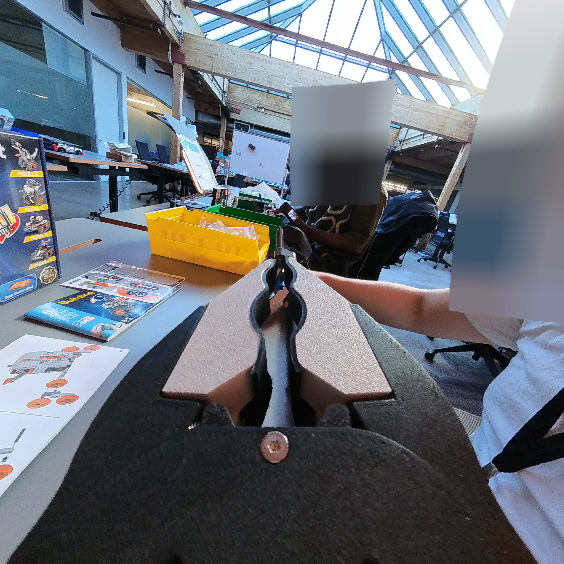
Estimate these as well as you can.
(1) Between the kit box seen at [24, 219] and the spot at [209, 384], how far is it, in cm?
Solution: 45.2 centimetres
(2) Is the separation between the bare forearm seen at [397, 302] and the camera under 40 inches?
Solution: yes
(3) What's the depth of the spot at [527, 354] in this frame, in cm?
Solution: 27.6 centimetres
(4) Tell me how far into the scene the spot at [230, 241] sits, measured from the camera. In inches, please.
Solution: 22.7 inches
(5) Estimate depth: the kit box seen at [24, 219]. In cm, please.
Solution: 33.5 centimetres
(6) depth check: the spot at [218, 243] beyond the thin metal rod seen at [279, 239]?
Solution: yes
